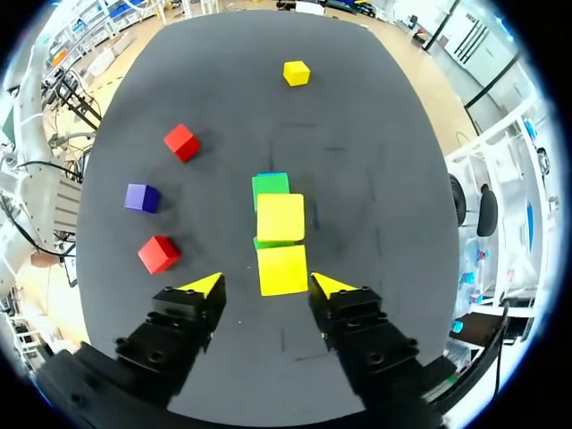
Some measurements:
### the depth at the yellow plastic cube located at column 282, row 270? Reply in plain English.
In this image, the depth of the yellow plastic cube located at column 282, row 270 is roughly 11.4 cm.

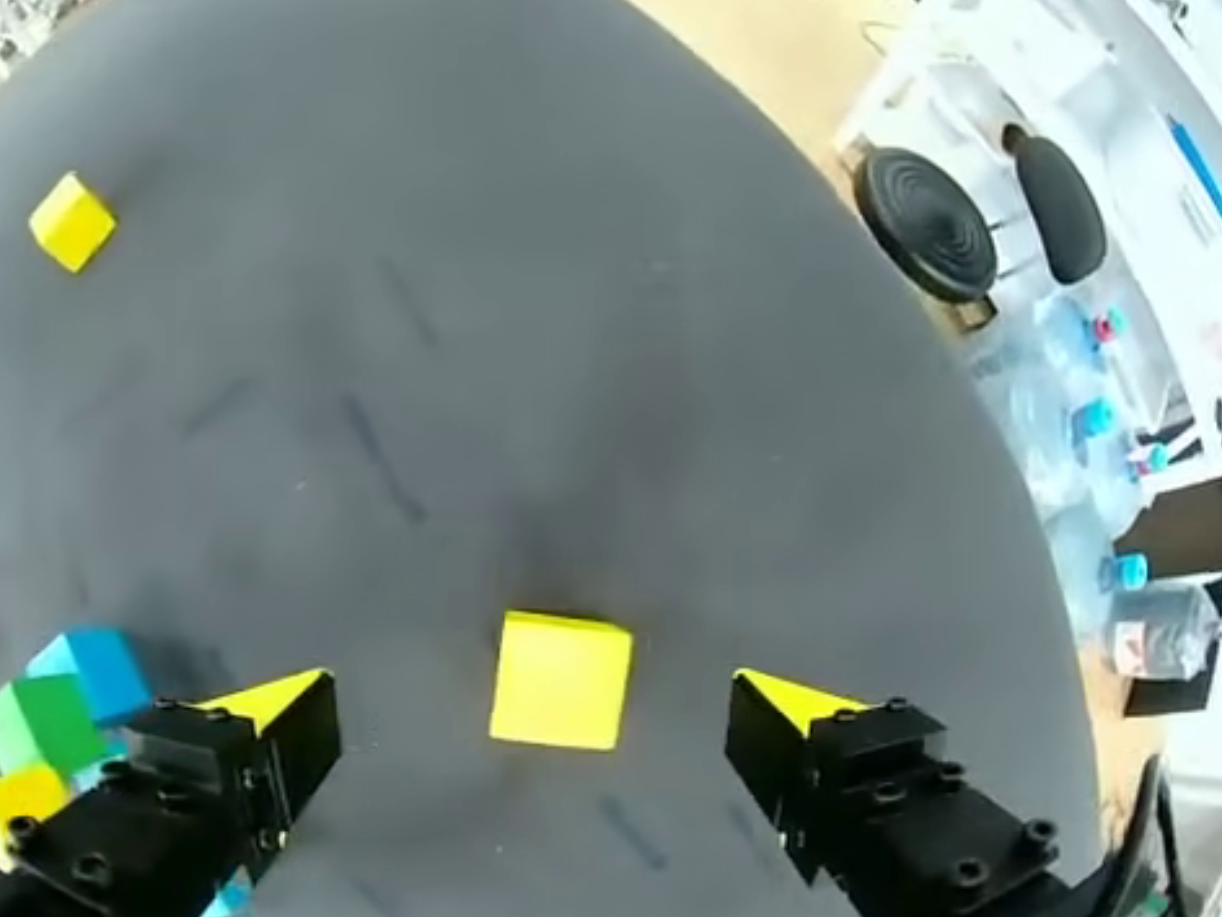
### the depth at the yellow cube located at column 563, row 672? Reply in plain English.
In this image, the depth of the yellow cube located at column 563, row 672 is roughly 12.6 cm.

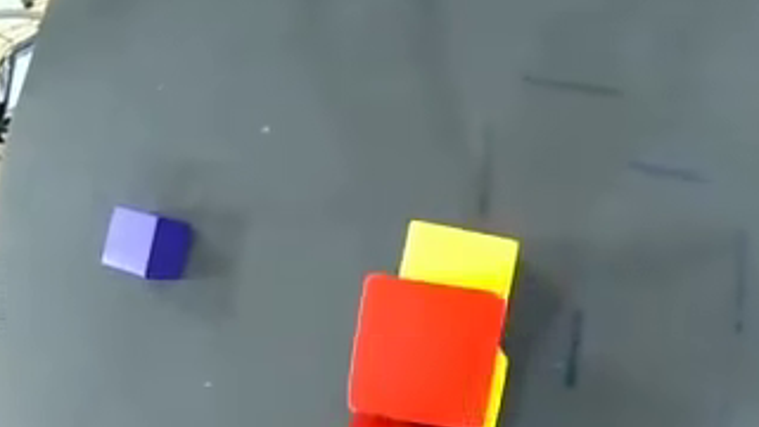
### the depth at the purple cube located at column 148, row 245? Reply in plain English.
In this image, the depth of the purple cube located at column 148, row 245 is roughly 20.3 cm.

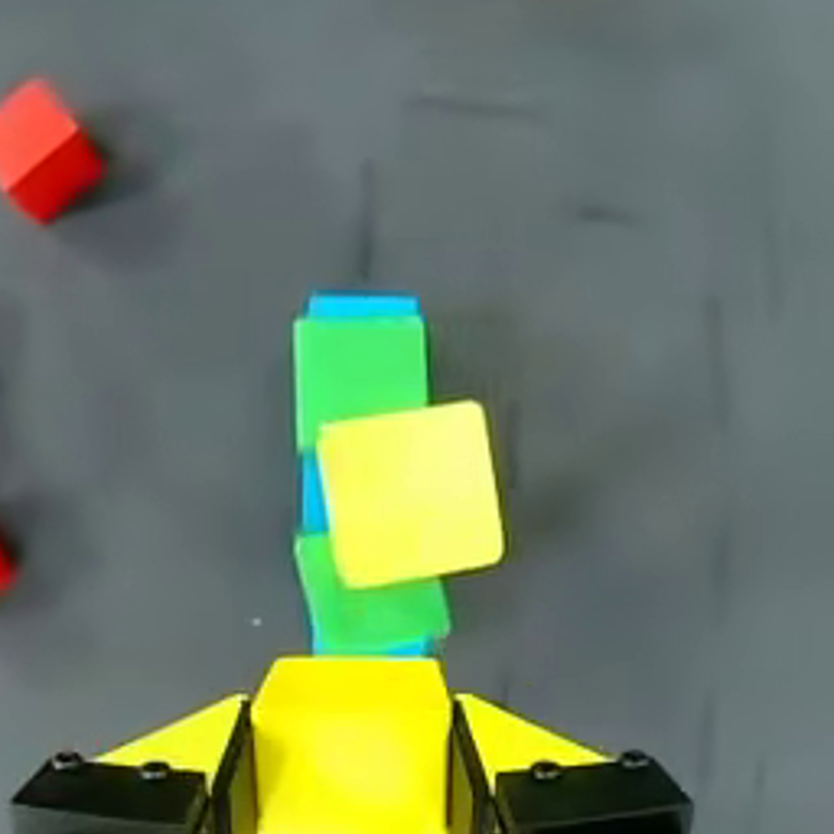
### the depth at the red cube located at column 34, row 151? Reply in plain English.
In this image, the depth of the red cube located at column 34, row 151 is roughly 17.4 cm.

